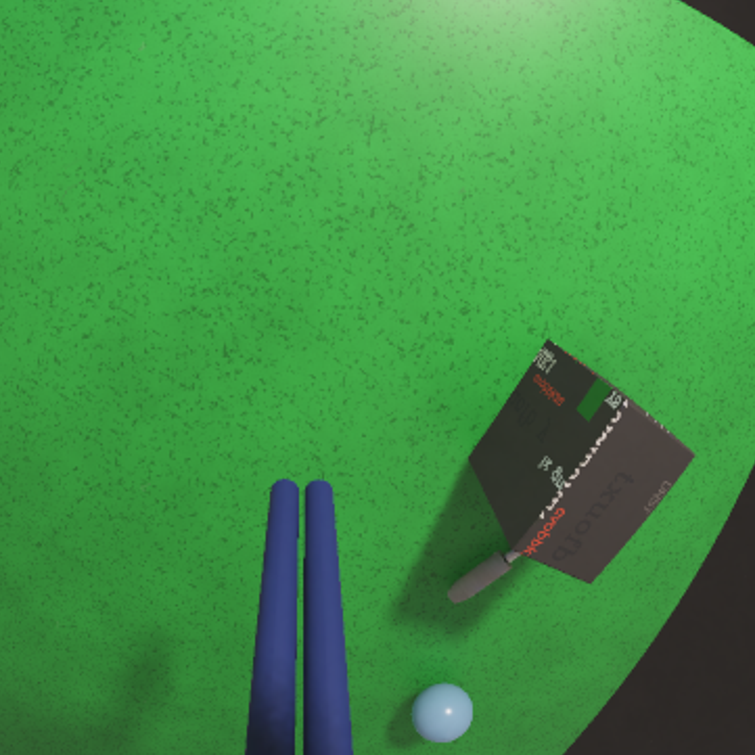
In 3D, how far are the fingertips from the ball? Use centimeters. Reply in plain English.
Distance is 24.7 centimeters.
Is the target, the plug, left or right of where the fingers are? Reply in plain English.
Right, as far as I can tell.
The plug: how far in front of the fingers, along the direction the hand points? Use centimeters. Reply in plain English.
Approximately 10.7 centimeters.
In the gripper's frame, what's the up/down move from the current aim to the plug? Use centimeters. Reply in plain English.
Approximately 12.0 centimeters down.
Align with point <258, 47>: left or right? Reply in plain English.
Left, judging by the image.
